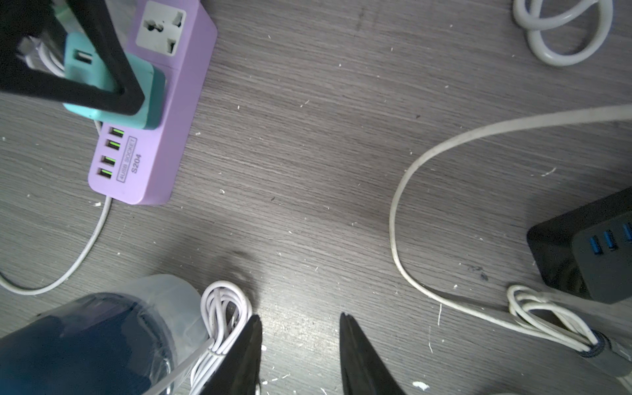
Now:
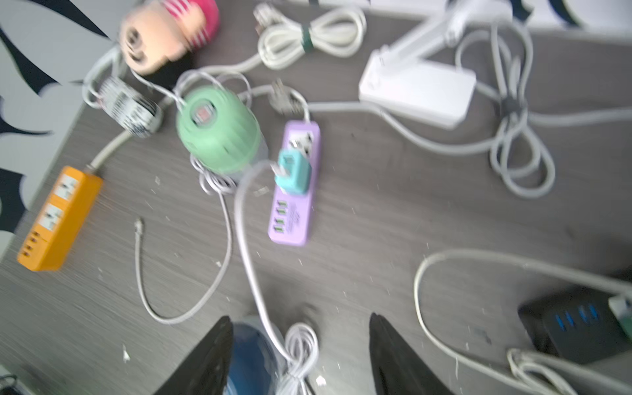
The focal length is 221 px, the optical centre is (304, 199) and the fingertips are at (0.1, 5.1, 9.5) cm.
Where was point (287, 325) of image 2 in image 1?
[207, 283]
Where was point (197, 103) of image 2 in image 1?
out of view
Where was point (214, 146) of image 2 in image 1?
out of view
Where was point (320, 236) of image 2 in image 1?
[252, 151]
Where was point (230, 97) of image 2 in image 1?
out of view
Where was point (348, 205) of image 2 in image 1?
[295, 98]
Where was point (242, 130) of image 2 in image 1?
out of view
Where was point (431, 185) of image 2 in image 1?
[421, 56]
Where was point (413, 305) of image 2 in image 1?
[388, 240]
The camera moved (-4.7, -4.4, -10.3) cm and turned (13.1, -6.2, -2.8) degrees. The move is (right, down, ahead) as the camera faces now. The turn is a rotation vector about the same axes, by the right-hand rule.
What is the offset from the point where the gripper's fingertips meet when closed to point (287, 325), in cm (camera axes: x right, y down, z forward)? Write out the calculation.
Same point in image 1: (207, 283)
Lens distortion: small
Without the rotation = (207, 283) rotated by (-13.1, 6.2, 2.8) degrees = (219, 337)
Shift in x = 219 - 287 = -68 px
Pixels from centre = 219 - 304 = -85 px
Depth = (focal length * move right - pixels from centre * move ahead) / shift = (221 * (-4.7) - (-85) * (-10.3)) / (-68) = (-1038.7 - 875.5) / (-68) = -1914.2 / (-68) = 28.2 cm
Right of the camera ~ -2.2 cm
Down from the camera ~ 15.0 cm
From the fingertips = (right, down, depth) - fingertips = (-2.2, 15.0, 28.2) - (0.1, 5.1, 9.5) = (-2.3, 9.9, 18.7) cm
Between the fingers? no
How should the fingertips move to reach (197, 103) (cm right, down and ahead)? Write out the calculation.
Same point in image 1: out of view, so can't triangulate
Estimated depth ~ 24.7 cm
Right of the camera ~ -12.0 cm
Down from the camera ~ -10.0 cm
From the fingertips = (right, down, depth) - fingertips = (-12.0, -10.0, 24.7) - (0.1, 5.1, 9.5) = (-12.1, -15.1, 15.2) cm
Between the fingers? no
